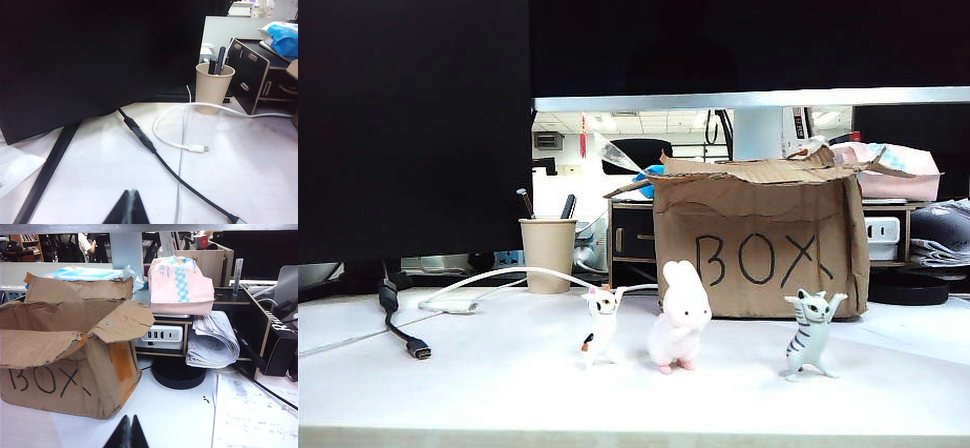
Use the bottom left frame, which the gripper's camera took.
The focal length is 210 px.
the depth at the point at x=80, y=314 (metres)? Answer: Looks like 0.350 m.
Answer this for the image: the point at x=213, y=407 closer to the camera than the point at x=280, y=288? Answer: yes
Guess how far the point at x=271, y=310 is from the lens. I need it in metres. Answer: I'd estimate 0.561 m.
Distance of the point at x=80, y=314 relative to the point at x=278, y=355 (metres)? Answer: roughly 0.349 m
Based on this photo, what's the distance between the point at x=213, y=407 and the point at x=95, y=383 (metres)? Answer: Best guess: 0.183 m.
